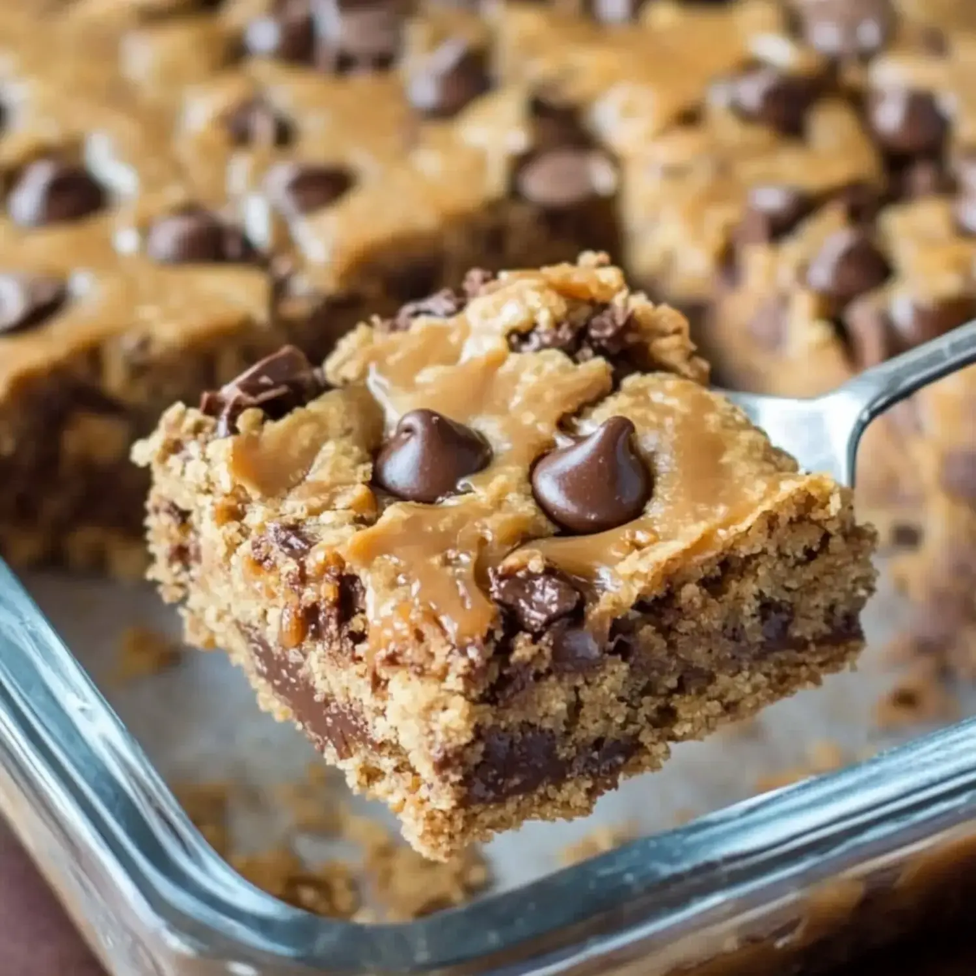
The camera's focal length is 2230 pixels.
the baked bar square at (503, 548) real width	6 centimeters
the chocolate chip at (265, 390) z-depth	23 centimeters
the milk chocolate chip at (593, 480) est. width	1 centimeter
